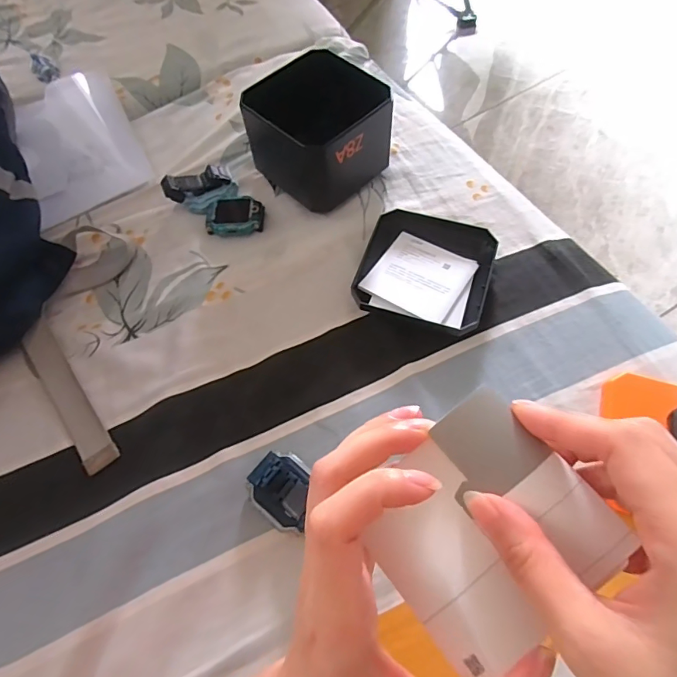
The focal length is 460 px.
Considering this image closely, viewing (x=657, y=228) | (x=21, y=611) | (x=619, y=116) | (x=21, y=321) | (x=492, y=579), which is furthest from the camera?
(x=619, y=116)

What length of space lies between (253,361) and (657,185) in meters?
0.984

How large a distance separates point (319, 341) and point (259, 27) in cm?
48.1

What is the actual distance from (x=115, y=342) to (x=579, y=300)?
1.294 ft

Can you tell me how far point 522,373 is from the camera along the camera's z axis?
35.8 centimetres

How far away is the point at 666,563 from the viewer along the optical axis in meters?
0.131

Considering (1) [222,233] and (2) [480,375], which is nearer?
(2) [480,375]

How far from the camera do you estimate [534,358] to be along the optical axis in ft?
1.190

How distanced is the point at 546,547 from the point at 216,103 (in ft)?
1.840

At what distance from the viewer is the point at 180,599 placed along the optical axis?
0.304 metres

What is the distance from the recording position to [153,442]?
35.0cm

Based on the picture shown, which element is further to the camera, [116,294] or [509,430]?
[116,294]

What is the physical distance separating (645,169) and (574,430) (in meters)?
1.060

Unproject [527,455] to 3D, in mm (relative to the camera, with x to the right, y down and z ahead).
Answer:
(74, 46, 180)

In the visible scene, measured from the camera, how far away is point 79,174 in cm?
49.0

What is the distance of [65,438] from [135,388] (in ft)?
0.207

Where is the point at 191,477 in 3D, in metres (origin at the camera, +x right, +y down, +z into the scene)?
(-0.107, 0.101, 0.336)

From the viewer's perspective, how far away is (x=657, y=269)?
86.0cm

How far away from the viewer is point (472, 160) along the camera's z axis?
473 millimetres

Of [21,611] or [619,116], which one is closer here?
[21,611]

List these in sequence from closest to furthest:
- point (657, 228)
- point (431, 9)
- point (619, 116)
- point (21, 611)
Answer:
point (21, 611)
point (657, 228)
point (619, 116)
point (431, 9)

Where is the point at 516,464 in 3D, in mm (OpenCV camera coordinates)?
(69, 49, 180)

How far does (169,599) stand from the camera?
304 millimetres
